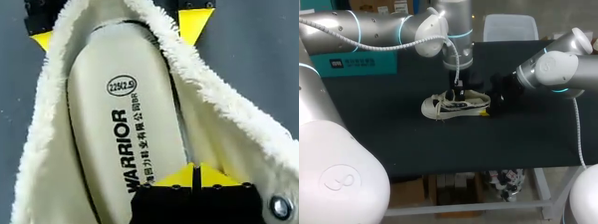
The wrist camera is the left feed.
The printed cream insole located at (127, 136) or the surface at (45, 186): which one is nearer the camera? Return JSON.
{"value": "surface at (45, 186)"}
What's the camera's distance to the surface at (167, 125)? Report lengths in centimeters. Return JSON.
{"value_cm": 11.5}
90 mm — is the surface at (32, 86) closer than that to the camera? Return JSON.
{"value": false}
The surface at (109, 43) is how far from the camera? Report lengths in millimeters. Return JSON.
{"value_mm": 117}
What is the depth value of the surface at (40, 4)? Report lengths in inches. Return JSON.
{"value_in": 4.1}
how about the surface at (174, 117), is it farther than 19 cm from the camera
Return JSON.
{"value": false}
